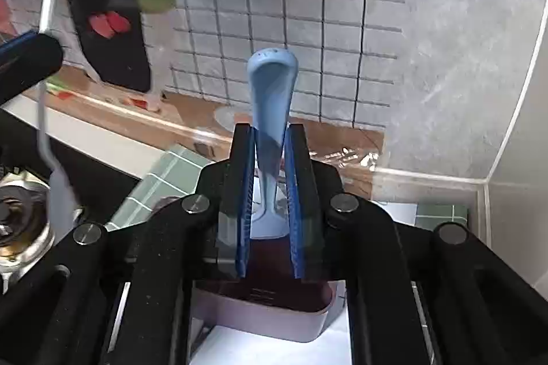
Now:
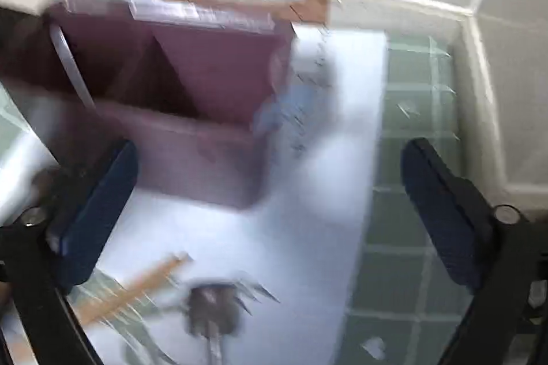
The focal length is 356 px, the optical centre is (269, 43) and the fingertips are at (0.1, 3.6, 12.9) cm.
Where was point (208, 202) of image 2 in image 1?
[279, 338]
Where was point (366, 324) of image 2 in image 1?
out of view
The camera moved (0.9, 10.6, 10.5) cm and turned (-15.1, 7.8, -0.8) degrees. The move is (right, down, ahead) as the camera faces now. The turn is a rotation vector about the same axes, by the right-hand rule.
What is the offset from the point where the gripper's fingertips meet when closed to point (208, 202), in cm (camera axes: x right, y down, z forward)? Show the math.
Match in image 1: (279, 338)
Lens distortion: too large to triangulate
Estimated depth ~ 22.8 cm
Right of the camera ~ -4.3 cm
Down from the camera ~ 11.2 cm
Offset = (right, down, depth) - fingertips = (-4.3, 11.2, 22.8) - (0.1, 3.6, 12.9) = (-4.4, 7.6, 9.9) cm
Is that point where the fingertips would close? no
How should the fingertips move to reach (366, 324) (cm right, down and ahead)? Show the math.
Match in image 1: out of view, so can't triangulate
Estimated depth ~ 16.8 cm
Right of the camera ~ 6.2 cm
Down from the camera ~ 18.1 cm
Offset = (right, down, depth) - fingertips = (6.2, 18.1, 16.8) - (0.1, 3.6, 12.9) = (6.1, 14.5, 3.9) cm
Is that point where the fingertips would close? no
